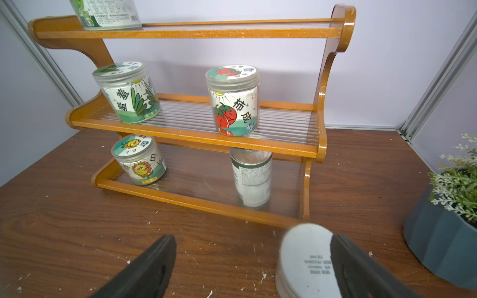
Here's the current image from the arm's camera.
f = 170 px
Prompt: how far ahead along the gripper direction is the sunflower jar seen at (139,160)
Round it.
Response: 0.25 meters

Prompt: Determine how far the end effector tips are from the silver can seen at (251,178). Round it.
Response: 0.19 meters

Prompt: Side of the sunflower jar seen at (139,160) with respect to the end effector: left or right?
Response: left

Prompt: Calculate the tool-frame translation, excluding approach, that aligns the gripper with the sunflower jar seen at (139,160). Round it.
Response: left 0.23 meters, then down 0.09 meters

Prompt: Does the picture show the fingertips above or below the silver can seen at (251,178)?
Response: below

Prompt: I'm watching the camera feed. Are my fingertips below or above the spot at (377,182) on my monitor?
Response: below

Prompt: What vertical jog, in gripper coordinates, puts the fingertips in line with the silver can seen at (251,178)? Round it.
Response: down 0.08 meters

